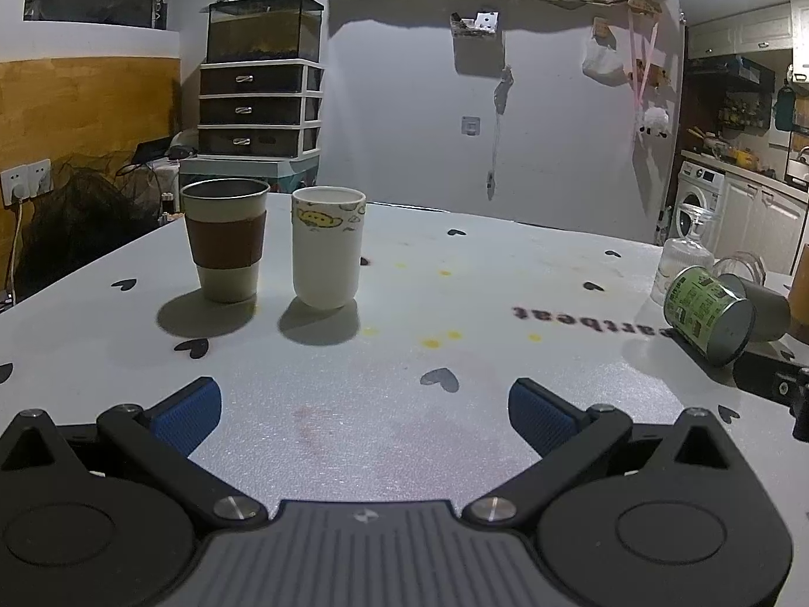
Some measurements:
Give me a length estimate for the white paper cup @ x=328, y=215. Measure in cm.
10.6 centimeters

Could you tell me the width of the white paper cup @ x=328, y=215 in cm?
5.6 centimeters

Distance, the brown-sleeved cup @ x=224, y=213 to the white paper cup @ x=328, y=215 in cm?
8.6 centimeters

